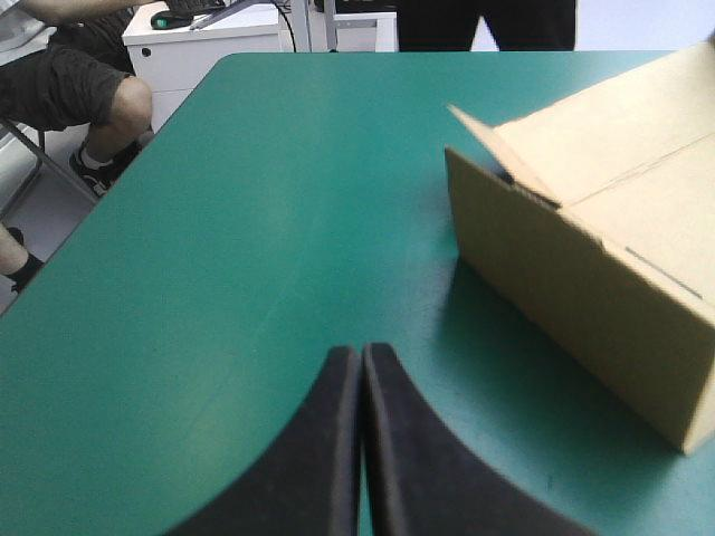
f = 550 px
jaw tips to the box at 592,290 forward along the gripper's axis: 15.3 cm
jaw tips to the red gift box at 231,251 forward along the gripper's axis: not in frame
